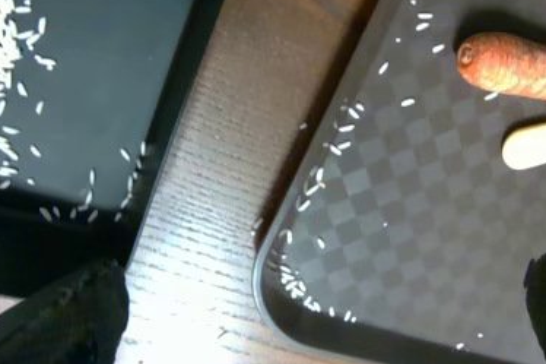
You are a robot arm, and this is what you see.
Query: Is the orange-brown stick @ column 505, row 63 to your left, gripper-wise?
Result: No.
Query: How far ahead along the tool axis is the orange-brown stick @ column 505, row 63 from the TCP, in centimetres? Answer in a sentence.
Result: Measured along the approach axis, the fingertips are short of the orange-brown stick @ column 505, row 63 by 12.1 centimeters.
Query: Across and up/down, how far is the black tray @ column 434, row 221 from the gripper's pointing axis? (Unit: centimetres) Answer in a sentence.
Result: Move the gripper 5.9 centimeters to the right and 8.9 centimeters down.
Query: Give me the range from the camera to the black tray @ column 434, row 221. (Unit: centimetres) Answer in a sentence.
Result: By my estimate, the black tray @ column 434, row 221 is 25.0 centimeters from the camera.
